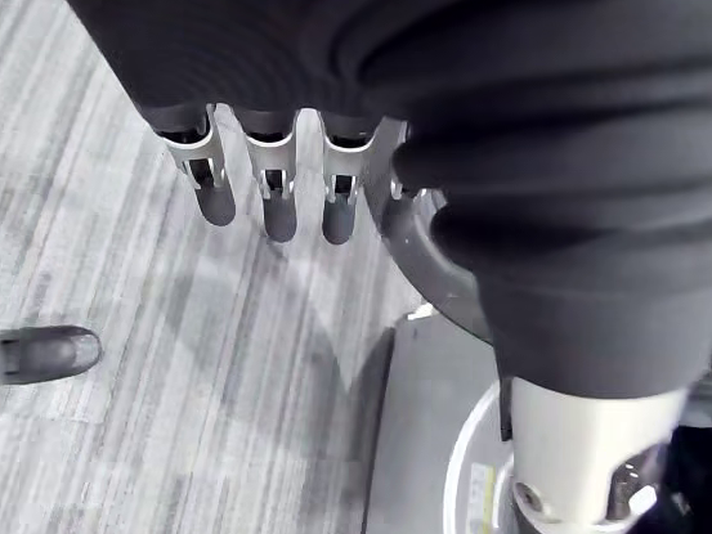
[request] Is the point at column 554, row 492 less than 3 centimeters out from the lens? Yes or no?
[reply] no
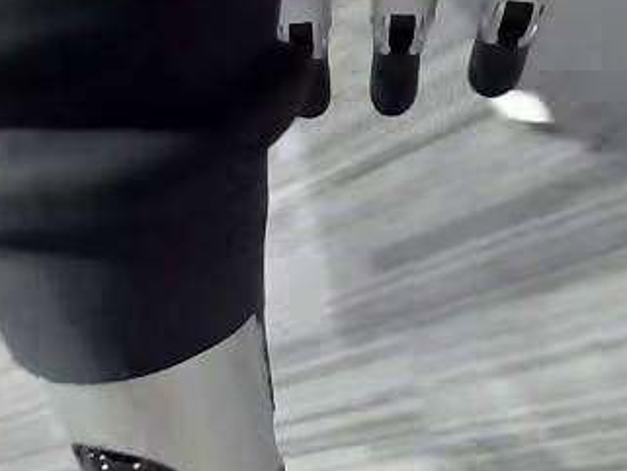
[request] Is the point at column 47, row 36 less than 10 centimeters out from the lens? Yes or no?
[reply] yes
